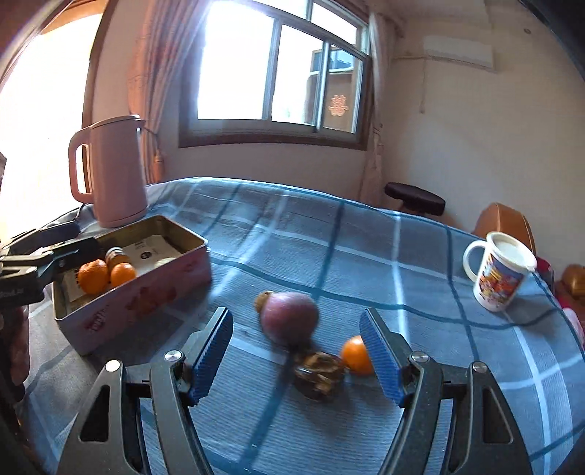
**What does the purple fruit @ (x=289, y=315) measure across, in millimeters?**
Approx. 49 mm

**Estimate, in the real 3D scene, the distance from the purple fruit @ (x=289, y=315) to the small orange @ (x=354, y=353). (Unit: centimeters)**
Approx. 6.1 cm

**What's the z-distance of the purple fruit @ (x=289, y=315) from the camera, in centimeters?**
Approx. 17.1 cm

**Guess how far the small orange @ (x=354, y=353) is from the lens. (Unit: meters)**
Approx. 0.161 m

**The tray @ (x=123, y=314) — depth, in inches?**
Approx. 6.5 in

